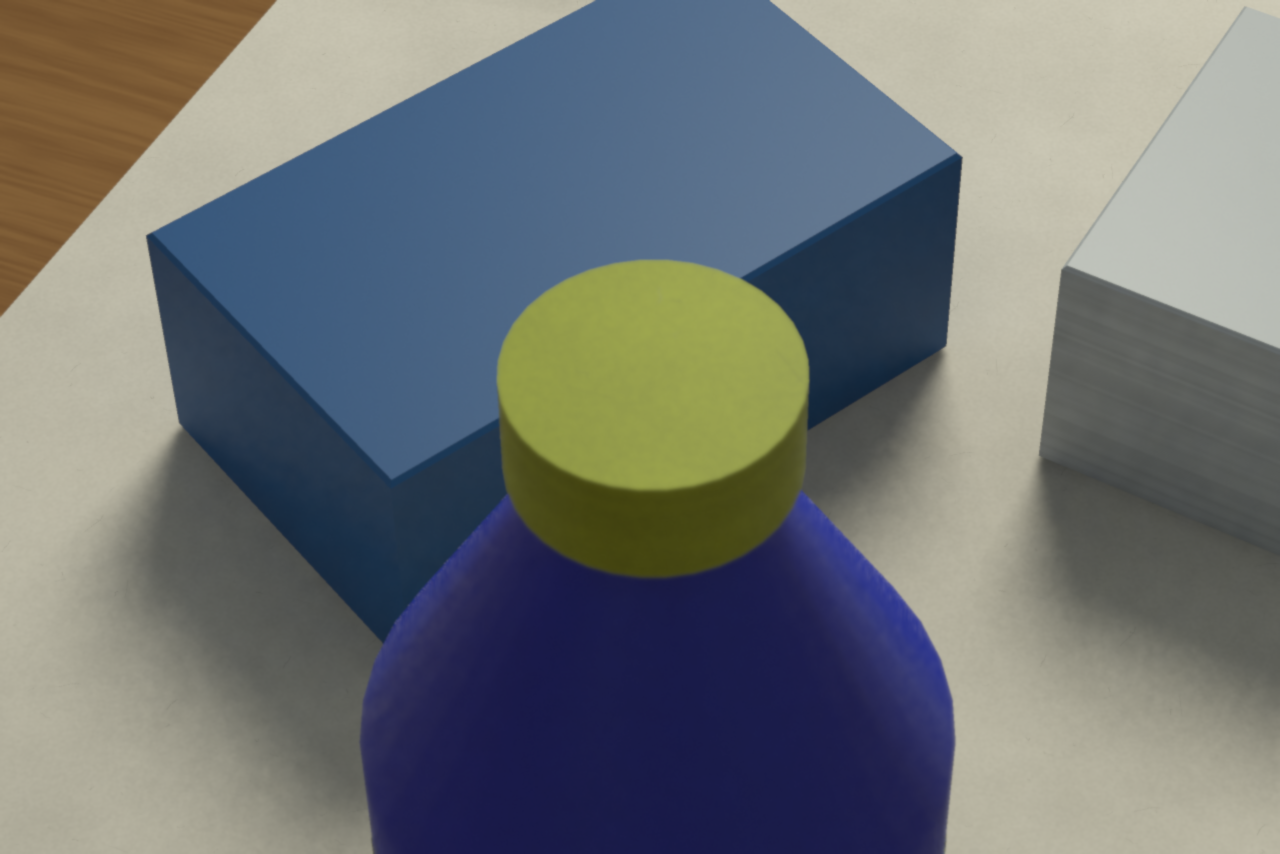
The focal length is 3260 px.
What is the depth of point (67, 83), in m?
1.689
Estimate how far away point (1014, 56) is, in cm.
61.8
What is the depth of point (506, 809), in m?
0.332
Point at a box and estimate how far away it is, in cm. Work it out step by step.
Pixel: (506, 199)
Edge pixels: (220, 466), (903, 109)
Apparent span = sqrt((903 - 220)^2 + (466 - 109)^2) = 771 px
Actual span ≈ 12.9 cm
Distance = focal length * actual span / apparent span = 3260 * 12.9 / 771 = 54.5 cm
